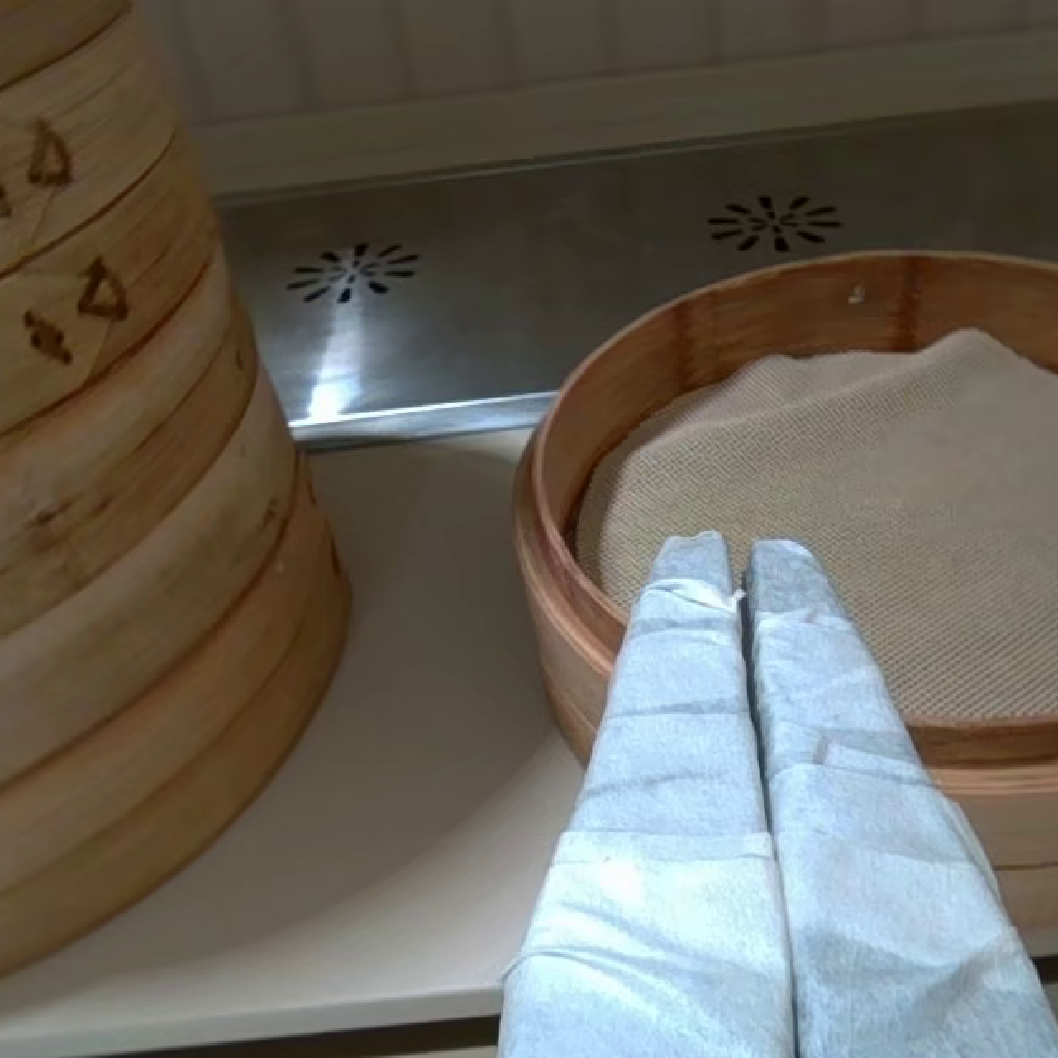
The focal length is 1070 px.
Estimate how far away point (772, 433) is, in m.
0.421
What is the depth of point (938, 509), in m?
0.383
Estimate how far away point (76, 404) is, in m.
0.272
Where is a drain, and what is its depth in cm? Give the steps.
Location: (349, 270)
Edges: (288, 287), (419, 259)
Size in pixels = sqrt((419 - 288)**2 + (287 - 259)**2) = 134 px
Actual size ~ 7.5 cm
Distance = focal length * actual size / size in pixels = 1070 * 7.5 / 134 = 59.9 cm
